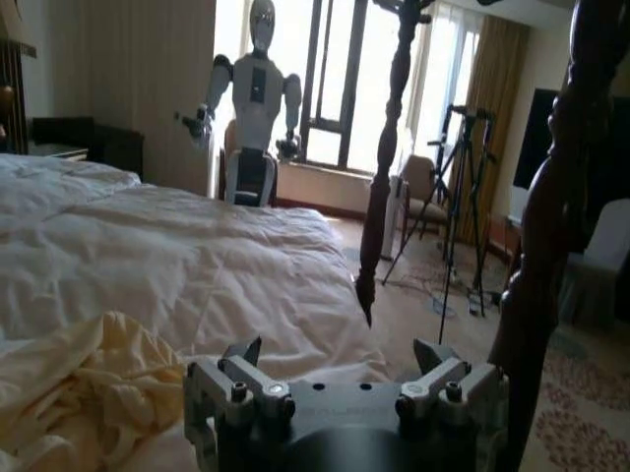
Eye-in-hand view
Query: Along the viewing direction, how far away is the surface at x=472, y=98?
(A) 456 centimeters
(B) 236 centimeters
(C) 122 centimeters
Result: A
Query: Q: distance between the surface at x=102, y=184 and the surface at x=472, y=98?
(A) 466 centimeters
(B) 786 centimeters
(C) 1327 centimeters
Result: A
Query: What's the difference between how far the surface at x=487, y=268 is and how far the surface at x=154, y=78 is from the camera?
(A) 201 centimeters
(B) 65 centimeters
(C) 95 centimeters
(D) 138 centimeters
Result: B
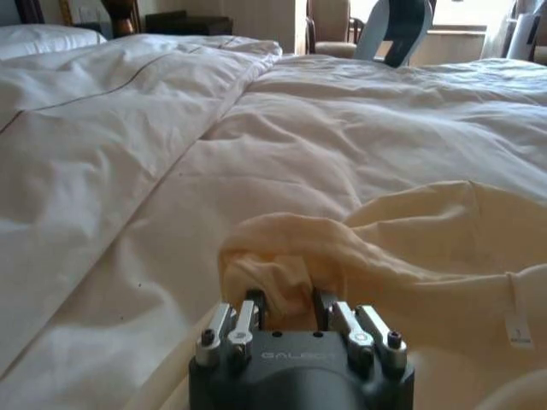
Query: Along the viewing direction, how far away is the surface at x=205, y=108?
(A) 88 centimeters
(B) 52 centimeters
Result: B
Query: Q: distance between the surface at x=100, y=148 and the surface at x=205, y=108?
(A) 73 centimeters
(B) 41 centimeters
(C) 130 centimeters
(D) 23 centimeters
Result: D
